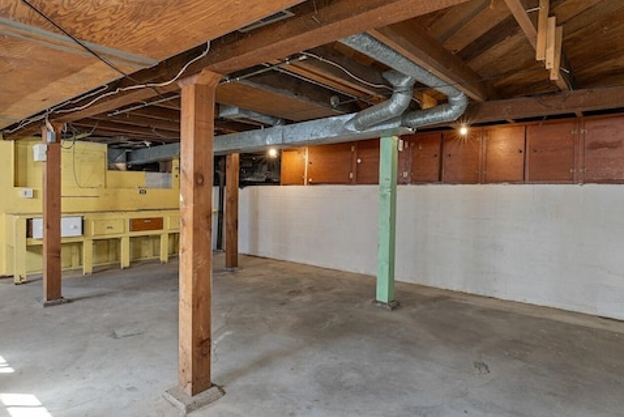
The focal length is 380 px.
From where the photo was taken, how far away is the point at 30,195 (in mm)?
5074

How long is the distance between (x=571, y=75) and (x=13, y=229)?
19.7 ft

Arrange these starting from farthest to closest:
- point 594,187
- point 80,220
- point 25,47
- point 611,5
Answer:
1. point 80,220
2. point 594,187
3. point 611,5
4. point 25,47

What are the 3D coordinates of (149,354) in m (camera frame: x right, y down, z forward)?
(-1.17, 1.05, 2.68)

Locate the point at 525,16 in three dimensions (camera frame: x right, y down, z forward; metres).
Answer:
(1.00, -0.90, 1.89)

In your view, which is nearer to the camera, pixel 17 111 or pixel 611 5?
pixel 611 5

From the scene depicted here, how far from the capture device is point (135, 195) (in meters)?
6.21

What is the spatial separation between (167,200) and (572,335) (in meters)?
6.00

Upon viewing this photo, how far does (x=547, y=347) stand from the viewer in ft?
10.2

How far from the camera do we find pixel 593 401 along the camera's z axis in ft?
7.32

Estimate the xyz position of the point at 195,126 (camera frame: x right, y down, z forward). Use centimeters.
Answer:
(-65, -45, 214)

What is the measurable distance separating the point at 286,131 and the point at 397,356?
273 cm

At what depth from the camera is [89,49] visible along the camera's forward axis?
1728 millimetres

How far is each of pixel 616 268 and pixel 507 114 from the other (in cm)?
205

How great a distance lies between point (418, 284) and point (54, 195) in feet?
14.7

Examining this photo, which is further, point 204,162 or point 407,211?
point 407,211

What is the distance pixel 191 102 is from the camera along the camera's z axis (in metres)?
2.17

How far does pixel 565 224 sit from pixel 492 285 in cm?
106

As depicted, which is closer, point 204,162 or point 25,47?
point 25,47

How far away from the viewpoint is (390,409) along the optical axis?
207 cm

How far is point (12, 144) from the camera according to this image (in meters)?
4.94

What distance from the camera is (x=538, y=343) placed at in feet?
10.4

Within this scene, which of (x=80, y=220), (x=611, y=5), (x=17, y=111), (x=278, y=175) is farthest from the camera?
(x=278, y=175)
